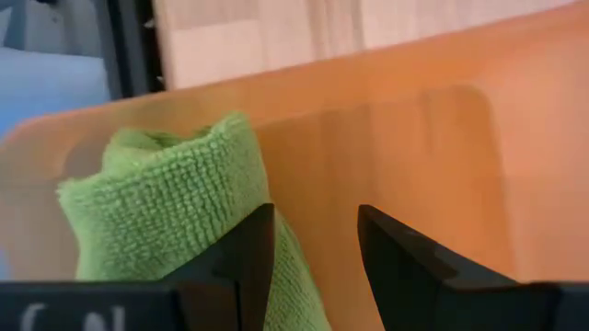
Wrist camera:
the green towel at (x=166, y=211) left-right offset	left: 49 mm
